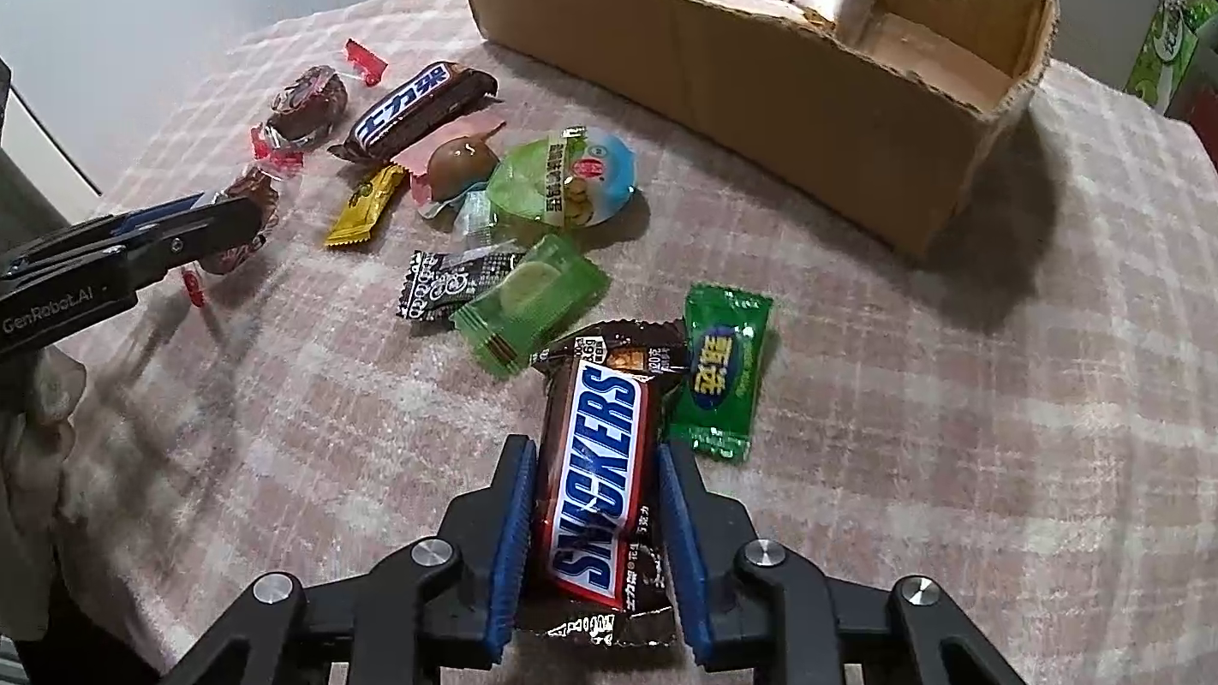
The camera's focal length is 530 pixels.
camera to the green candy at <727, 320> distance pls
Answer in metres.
0.142 m.
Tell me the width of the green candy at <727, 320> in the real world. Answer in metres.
0.018 m.
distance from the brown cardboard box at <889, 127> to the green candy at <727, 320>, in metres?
0.072 m.
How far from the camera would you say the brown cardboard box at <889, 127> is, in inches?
4.7 in.
